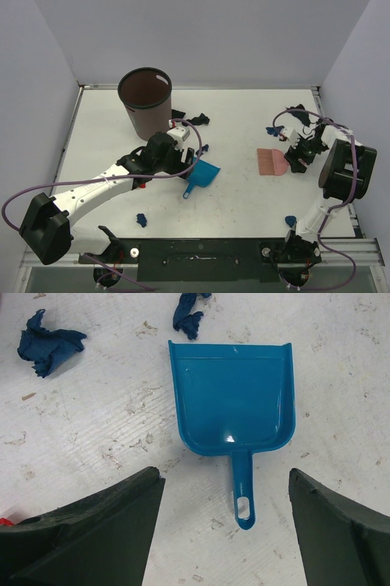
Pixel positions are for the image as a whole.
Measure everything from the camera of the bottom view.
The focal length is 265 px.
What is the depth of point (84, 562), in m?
0.074
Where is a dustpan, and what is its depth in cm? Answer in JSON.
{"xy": [231, 397], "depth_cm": 27.4}
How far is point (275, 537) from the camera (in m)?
0.292
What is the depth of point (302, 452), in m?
0.294
